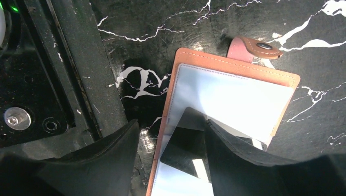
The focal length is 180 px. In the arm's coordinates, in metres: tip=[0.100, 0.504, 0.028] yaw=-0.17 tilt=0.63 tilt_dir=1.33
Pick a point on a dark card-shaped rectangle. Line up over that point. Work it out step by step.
Dark card-shaped rectangle: pixel (186, 141)
Where the gripper would land: (170, 119)
Error right in the picture ~ 0.012 m
Error up in the picture ~ -0.019 m
Picture right, in the arm's axes = (cos(yaw), sin(yaw)) = (cos(-0.17), sin(-0.17)) = (0.986, -0.169)
Picture up, in the arm's axes = (-sin(yaw), cos(yaw)) = (0.169, 0.986)
Move = error right * picture right + error up * picture up = 0.012 * (0.986, -0.169) + (-0.019) * (0.169, 0.986) = (0.009, -0.021) m
Target = tip + move = (0.100, 0.504) + (0.009, -0.021) = (0.109, 0.483) m
Distance to move = sqrt(0.009**2 + (-0.021)**2) = 0.023 m
Lined up before the move (within 0.02 m)? 0.023 >= 0.02, so no
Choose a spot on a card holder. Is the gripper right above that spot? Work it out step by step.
Card holder: pixel (234, 67)
Where the gripper would land: (170, 119)
Error right in the picture ~ 0.052 m
Error up in the picture ~ 0.045 m
Picture right, in the arm's axes = (cos(yaw), sin(yaw)) = (cos(-0.17), sin(-0.17)) = (0.986, -0.169)
Picture up, in the arm's axes = (-sin(yaw), cos(yaw)) = (0.169, 0.986)
Move = error right * picture right + error up * picture up = 0.052 * (0.986, -0.169) + 0.045 * (0.169, 0.986) = (0.059, 0.036) m
Target = tip + move = (0.100, 0.504) + (0.059, 0.036) = (0.159, 0.540) m
Distance to move = sqrt(0.059**2 + 0.036**2) = 0.069 m
Lined up (within 0.02 m)? 0.069 >= 0.02, so no
